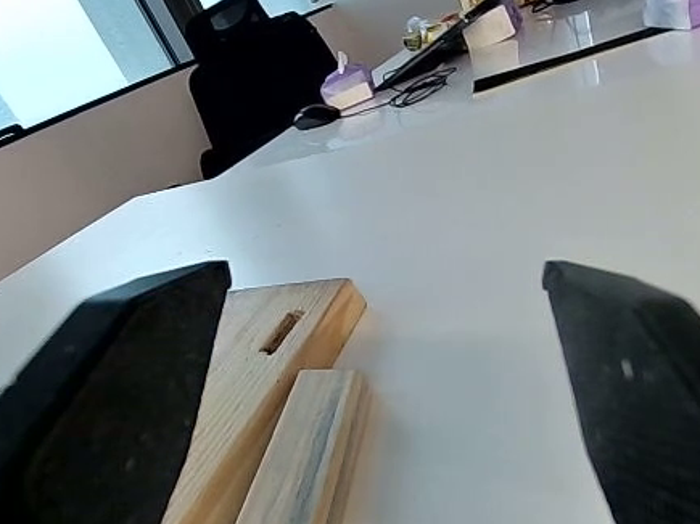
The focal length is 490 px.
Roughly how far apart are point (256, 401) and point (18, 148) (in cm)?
152.0

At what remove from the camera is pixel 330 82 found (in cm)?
96.1

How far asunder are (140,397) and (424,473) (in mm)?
152

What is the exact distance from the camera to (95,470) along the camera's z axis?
6.7 centimetres

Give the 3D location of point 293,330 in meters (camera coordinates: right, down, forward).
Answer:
(-0.032, 0.040, 0.289)

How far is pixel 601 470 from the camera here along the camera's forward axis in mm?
79

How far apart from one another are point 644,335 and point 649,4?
2.270 feet

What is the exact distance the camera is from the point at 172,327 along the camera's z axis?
0.279 feet

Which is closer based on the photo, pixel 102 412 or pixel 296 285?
pixel 102 412

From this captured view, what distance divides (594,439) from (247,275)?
1.296 ft

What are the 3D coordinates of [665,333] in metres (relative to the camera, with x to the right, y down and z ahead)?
(0.042, 0.010, 0.062)

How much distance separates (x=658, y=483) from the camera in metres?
0.062

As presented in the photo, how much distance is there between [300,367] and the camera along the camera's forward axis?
0.267 m

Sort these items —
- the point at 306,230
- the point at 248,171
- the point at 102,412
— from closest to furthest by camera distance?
the point at 102,412, the point at 306,230, the point at 248,171

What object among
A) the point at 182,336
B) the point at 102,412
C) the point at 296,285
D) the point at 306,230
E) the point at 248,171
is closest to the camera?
the point at 102,412

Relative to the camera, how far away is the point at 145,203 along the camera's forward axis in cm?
93.6

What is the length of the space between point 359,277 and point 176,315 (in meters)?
0.279

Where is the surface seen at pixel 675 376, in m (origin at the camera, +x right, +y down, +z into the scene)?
(0.040, 0.014, 0.057)

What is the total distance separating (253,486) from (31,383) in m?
0.159

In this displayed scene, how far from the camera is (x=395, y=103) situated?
82.2cm

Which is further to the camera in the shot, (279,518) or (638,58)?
(638,58)

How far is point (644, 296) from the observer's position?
6.8 cm

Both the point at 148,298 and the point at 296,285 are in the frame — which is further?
the point at 296,285
